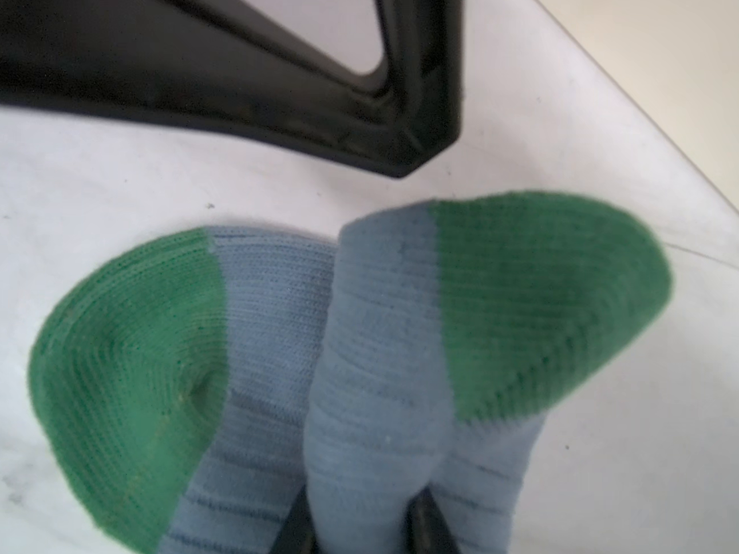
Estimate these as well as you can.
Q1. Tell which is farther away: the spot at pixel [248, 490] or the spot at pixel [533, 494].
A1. The spot at pixel [533, 494].

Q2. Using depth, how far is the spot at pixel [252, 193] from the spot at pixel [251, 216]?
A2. 0.6 cm.

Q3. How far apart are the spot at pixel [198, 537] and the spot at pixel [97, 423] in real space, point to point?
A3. 3.8 cm.

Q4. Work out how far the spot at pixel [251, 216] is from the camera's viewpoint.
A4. 11.2 cm.

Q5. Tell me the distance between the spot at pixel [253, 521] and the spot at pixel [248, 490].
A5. 0.7 cm.

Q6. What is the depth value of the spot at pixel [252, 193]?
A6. 11.2 cm.

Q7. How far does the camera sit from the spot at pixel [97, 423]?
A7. 9.8 cm.

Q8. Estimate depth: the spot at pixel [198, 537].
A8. 9.6 cm.

